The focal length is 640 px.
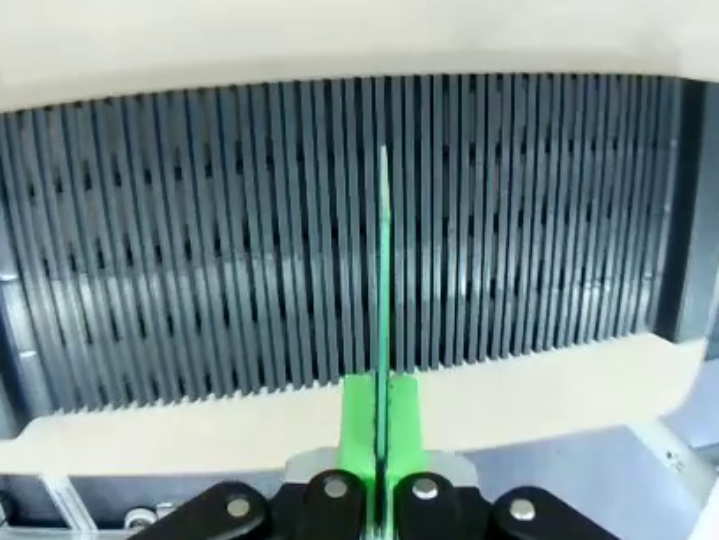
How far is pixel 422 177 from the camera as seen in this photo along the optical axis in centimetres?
34.0

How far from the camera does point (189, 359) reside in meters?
0.35

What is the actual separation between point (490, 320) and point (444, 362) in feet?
0.13

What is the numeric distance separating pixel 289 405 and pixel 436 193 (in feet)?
0.54

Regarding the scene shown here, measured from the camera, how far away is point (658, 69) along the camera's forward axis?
0.37 meters

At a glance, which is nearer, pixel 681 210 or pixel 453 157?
pixel 453 157

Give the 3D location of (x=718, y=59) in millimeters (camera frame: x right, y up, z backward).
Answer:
(254, 146, -377)

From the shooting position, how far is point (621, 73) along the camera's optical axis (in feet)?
1.20

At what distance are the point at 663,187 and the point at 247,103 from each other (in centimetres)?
26.7

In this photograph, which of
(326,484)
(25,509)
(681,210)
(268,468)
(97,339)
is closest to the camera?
(326,484)

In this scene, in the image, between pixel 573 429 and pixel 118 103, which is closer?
pixel 118 103

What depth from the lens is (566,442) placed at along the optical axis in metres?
1.71

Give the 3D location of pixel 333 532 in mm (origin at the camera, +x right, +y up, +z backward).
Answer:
(-4, -42, -96)

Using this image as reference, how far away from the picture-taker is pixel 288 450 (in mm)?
413

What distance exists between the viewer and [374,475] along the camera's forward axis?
4.60 inches

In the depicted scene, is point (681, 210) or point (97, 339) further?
point (681, 210)

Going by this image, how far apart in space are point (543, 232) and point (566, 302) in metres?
0.05

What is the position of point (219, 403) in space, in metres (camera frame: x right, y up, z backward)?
(-0.089, -0.085, -0.390)

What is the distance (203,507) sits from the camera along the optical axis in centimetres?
10.1

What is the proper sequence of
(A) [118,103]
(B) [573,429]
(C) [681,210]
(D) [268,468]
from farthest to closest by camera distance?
(B) [573,429] → (D) [268,468] → (C) [681,210] → (A) [118,103]

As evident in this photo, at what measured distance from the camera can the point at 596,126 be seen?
352mm

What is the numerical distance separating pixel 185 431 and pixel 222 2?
0.26m

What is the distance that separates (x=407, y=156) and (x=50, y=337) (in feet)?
0.74
